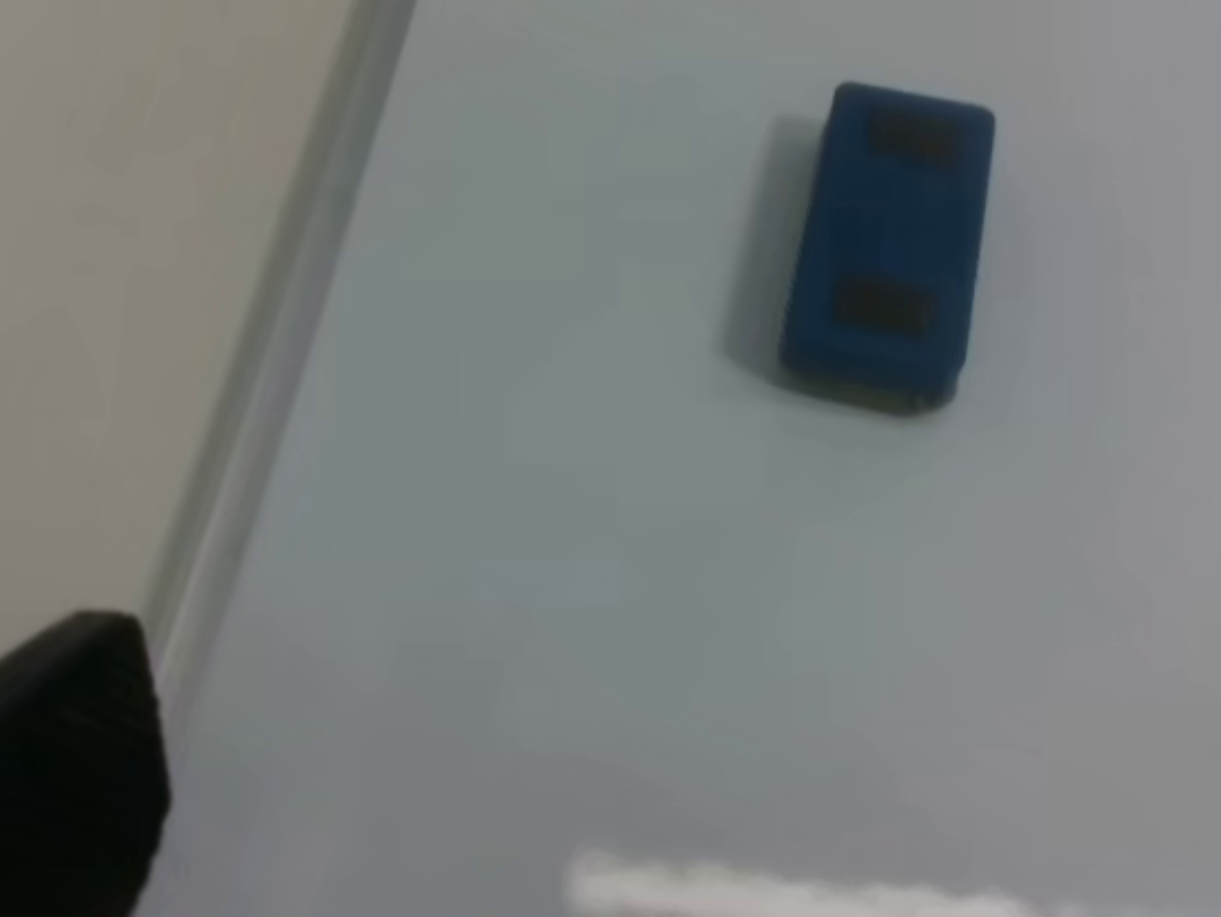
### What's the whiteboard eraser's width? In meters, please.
Roughly 0.05 m

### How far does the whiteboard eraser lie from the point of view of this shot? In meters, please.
Roughly 0.40 m

